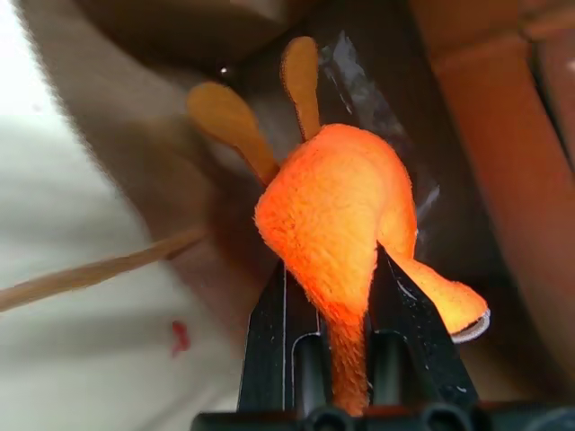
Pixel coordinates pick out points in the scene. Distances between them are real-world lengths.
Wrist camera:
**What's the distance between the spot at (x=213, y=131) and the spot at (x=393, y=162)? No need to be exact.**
53 mm

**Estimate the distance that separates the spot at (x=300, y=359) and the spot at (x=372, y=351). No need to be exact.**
13 mm

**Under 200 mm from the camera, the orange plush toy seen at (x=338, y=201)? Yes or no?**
yes

